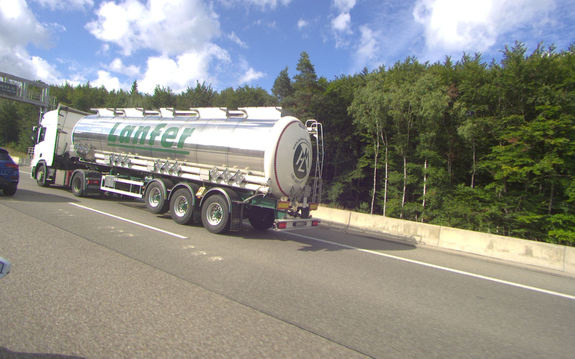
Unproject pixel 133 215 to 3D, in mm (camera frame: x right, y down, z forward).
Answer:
(-5028, 861, 9577)

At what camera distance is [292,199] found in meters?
7.86

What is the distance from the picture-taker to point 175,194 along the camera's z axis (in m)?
9.25

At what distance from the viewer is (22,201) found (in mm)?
9154

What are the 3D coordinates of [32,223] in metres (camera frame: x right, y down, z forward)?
(-5.62, 0.75, 6.48)

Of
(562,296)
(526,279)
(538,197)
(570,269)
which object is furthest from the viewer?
(538,197)

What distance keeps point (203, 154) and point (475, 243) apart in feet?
31.9

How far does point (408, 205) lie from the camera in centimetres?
3428

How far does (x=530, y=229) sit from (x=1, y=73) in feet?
190

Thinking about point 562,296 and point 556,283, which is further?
point 556,283

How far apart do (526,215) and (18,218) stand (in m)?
32.4

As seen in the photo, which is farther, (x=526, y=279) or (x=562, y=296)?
(x=526, y=279)

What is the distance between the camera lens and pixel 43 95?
39.2 meters

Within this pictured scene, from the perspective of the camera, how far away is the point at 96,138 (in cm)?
1177

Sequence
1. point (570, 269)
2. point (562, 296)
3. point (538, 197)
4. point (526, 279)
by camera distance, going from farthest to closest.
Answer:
point (538, 197), point (570, 269), point (526, 279), point (562, 296)

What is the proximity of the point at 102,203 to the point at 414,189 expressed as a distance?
1252 inches

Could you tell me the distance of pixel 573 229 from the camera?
24.9 m

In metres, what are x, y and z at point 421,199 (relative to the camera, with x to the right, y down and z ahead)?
(15.32, 1.38, 34.14)

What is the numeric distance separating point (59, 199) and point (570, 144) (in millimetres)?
32984

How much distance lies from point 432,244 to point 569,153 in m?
20.8

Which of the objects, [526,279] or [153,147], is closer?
[526,279]

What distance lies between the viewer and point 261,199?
26.4 feet

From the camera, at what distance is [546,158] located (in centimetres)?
2407
